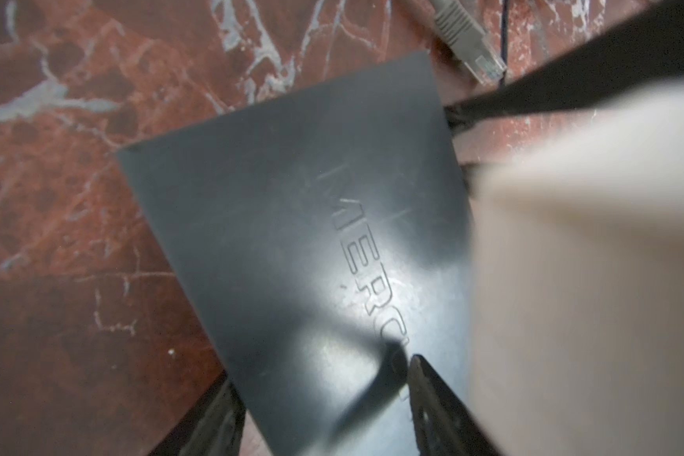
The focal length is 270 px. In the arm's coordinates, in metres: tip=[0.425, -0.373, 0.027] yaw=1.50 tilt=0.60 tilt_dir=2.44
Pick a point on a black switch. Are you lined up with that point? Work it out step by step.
Black switch: pixel (299, 229)
Spot straight below the gripper: (325, 372)
Gap right in the picture ≈ -0.013 m
Gap up in the picture ≈ 0.047 m
Picture right, in the arm's axes = (cos(yaw), sin(yaw)) = (cos(1.50), sin(1.50)) = (0.071, 0.997)
Picture up, in the arm's axes = (-sin(yaw), cos(yaw)) = (-0.997, 0.071)
Move = gap right * picture right + gap up * picture up = -0.013 * (0.071, 0.997) + 0.047 * (-0.997, 0.071) = (-0.048, -0.010) m
Goal = tip + move = (0.425, -0.373) + (-0.048, -0.010) = (0.377, -0.383) m
Distance to move = sqrt((-0.048)^2 + (-0.010)^2) = 0.049 m
Lined up (within 0.02 m)? 0.049 >= 0.02, so no
